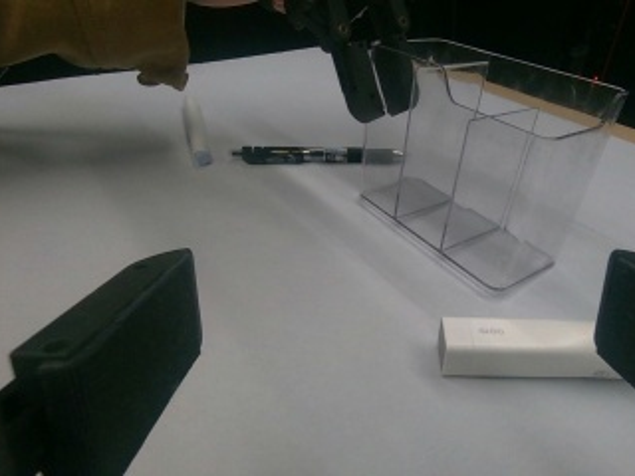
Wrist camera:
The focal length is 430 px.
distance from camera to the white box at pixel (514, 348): 172mm.
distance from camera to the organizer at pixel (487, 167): 194mm.
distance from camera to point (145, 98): 483mm.
